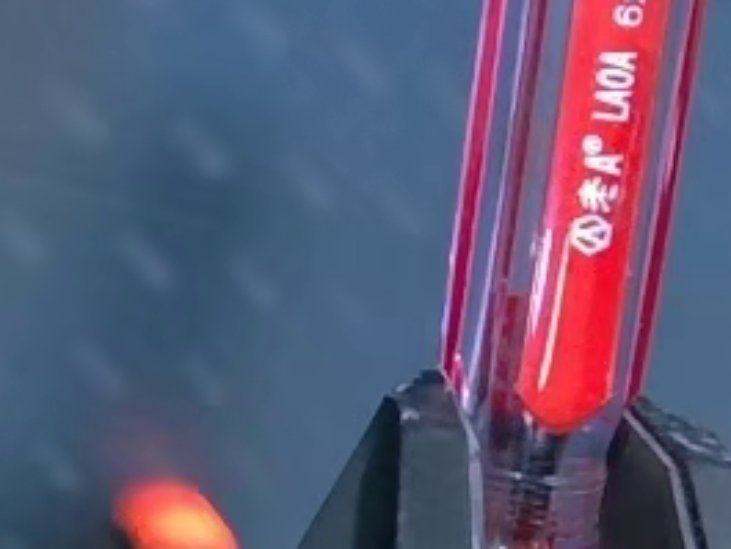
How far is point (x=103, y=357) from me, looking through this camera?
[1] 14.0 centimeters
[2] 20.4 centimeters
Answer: 2
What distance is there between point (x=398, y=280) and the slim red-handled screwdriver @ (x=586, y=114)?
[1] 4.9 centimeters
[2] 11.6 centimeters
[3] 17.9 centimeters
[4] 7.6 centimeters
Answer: 2
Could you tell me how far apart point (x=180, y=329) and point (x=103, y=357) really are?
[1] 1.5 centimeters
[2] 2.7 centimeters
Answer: 1
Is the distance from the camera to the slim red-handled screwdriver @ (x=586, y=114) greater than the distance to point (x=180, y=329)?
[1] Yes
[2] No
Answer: 2
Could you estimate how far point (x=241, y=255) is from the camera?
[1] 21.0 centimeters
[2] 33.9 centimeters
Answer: 1
